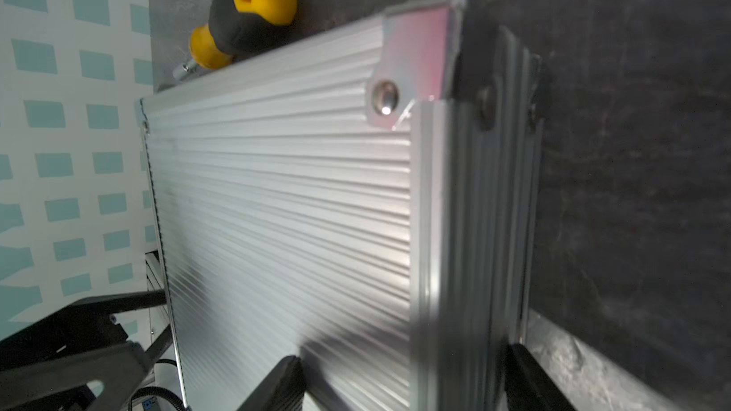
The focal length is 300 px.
- the yellow-and-black tool handle distance from fingertips: 0.174 m.
